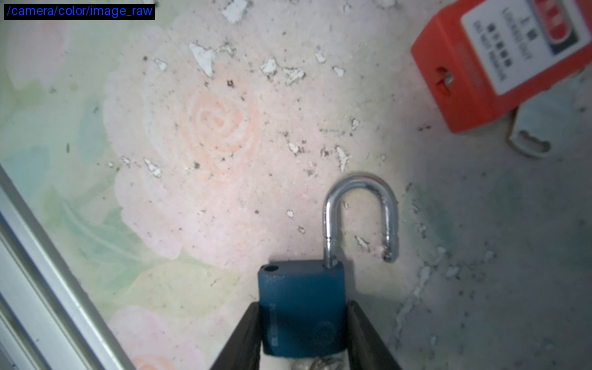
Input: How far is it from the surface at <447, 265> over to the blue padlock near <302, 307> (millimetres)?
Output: 67
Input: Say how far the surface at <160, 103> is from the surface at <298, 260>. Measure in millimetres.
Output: 97
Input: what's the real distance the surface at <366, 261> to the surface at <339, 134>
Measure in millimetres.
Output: 56
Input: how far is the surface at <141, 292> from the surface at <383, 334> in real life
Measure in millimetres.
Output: 124
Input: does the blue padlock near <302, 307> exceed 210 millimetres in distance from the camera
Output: No.
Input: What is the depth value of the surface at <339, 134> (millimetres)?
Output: 93
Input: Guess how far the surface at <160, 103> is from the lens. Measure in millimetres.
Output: 100
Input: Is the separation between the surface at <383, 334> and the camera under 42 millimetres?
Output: No.
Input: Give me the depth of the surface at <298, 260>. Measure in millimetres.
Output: 99
